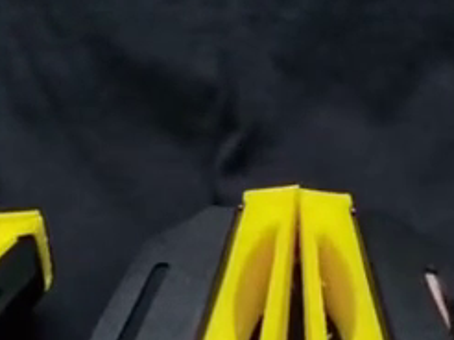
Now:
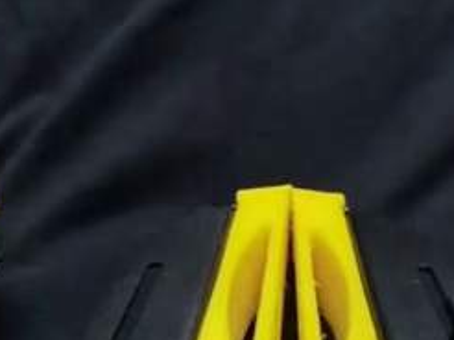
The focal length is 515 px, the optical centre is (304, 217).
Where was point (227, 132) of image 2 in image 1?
[209, 159]
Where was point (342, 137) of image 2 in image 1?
[315, 155]
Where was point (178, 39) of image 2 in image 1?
[165, 78]
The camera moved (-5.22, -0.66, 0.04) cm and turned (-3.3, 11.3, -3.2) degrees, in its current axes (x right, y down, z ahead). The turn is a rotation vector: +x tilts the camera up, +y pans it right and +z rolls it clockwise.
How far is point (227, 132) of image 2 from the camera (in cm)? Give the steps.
Same point in image 1: (209, 159)
Lens distortion: small
Corrected for the turn = (209, 159) rotated by (3.3, -11.3, 3.2) degrees = (102, 116)
Parallax in x = 102 − 227 = -125 px
Pixels from centre = 102 − 304 = -202 px
Depth = (focal length × move right − pixels from centre × move ahead) / parallax = (515 × (-5.22) − (-202) × 0.04) / (-125) = (-2688.3 − (-8.08)) / (-125) = -2680.22 / (-125) = 21.4 cm
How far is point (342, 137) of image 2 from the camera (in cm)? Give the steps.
Same point in image 1: (315, 155)
Lens distortion: small
Corrected for the turn = (315, 155) rotated by (3.3, -11.3, 3.2) degrees = (217, 121)
Parallax in x = 217 − 342 = -125 px
Pixels from centre = 217 − 304 = -87 px
Depth = (focal length × move right − pixels from centre × move ahead) / parallax = (515 × (-5.22) − (-87) × 0.04) / (-125) = (-2688.3 − (-3.48)) / (-125) = -2684.82 / (-125) = 21.5 cm
